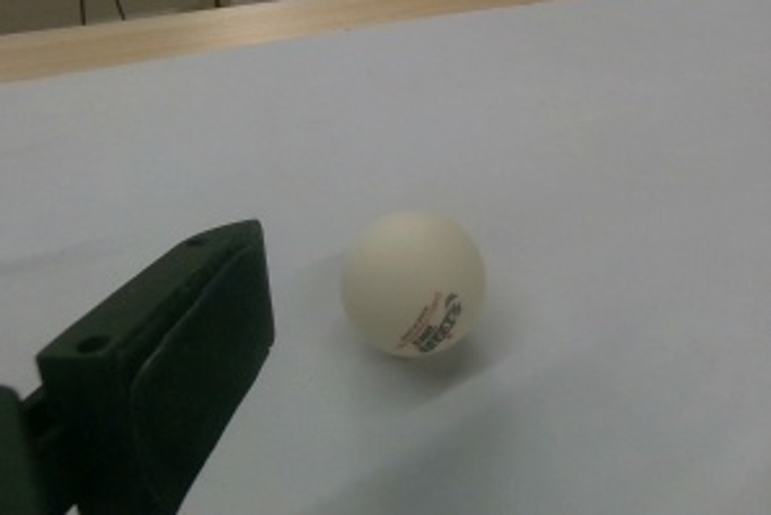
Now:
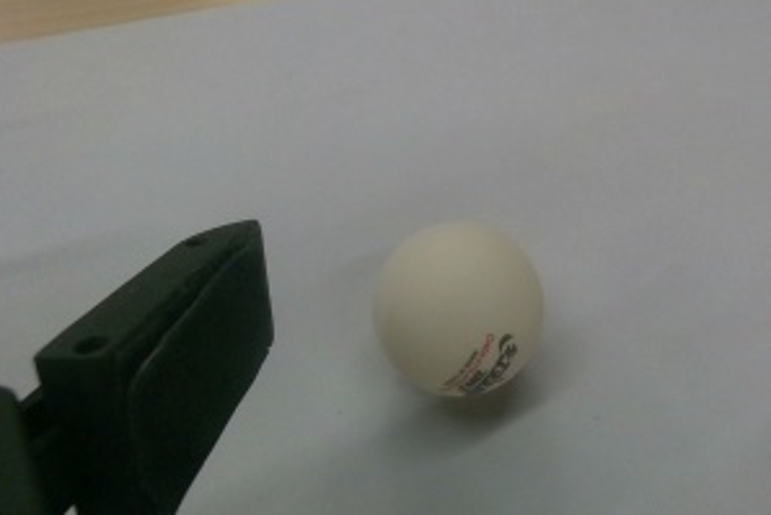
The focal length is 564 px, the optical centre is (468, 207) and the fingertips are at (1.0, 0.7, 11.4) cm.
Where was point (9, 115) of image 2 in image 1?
[7, 142]
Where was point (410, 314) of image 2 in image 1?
[368, 283]
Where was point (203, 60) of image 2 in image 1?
[186, 95]
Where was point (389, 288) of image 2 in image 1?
[352, 267]
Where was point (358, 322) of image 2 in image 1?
[330, 304]
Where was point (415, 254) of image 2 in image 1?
[375, 234]
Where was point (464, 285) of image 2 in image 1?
[416, 256]
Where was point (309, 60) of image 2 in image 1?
[283, 95]
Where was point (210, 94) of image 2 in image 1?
[193, 123]
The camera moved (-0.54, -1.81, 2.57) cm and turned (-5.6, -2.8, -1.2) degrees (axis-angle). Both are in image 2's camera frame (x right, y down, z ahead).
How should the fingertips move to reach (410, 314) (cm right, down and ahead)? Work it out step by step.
In image 1: (368, 283)
Lens distortion: small
With the camera's turn undone = (368, 283) rotated by (5.6, 2.8, 1.2) degrees = (396, 225)
Shift in y = 225 - 314 = -89 px
Pixels from centre = 225 - 207 = 18 px
Depth = (focal length * move down - pixels from centre * move ahead) / shift = (564 * (-1.81) - 18 * 2.57) / (-89) = (-1020.84 - 46.26) / (-89) = -1067.1 / (-89) = 12.0 cm
Right of the camera = (x - centre x) * depth / focal length = (410 - 468) * 12.0 / 564 = -1.2 cm
Down from the camera = (y - centre y) * depth / focal length = (314 - 207) * 12.0 / 564 = 2.3 cm
From the fingertips = (right, down, depth) - fingertips = (-1.2, 2.3, 12.0) - (1.0, 0.7, 11.4) = (-2.2, 1.6, 0.6) cm
If I closed now, would that point be between the fingertips? maybe
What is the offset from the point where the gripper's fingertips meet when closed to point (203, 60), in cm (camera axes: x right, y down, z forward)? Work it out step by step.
In image 1: (186, 95)
Lens distortion: small
With the camera's turn undone = (186, 95) rotated by (5.6, 2.8, 1.2) degrees = (216, 34)
Shift in y = 34 - 60 = -26 px
Pixels from centre = 34 - 207 = -173 px
Depth = (focal length * move down - pixels from centre * move ahead) / shift = (564 * (-1.81) - (-173) * 2.57) / (-26) = (-1020.84 - (-444.61)) / (-26) = -576.23 / (-26) = 22.2 cm
Right of the camera = (x - centre x) * depth / focal length = (203 - 468) * 22.2 / 564 = -10.4 cm
Down from the camera = (y - centre y) * depth / focal length = (60 - 207) * 22.2 / 564 = -5.8 cm
From the fingertips = (right, down, depth) - fingertips = (-10.4, -5.8, 22.2) - (1.0, 0.7, 11.4) = (-11.4, -6.5, 10.8) cm
If I closed now, would that point be between the fingertips? no
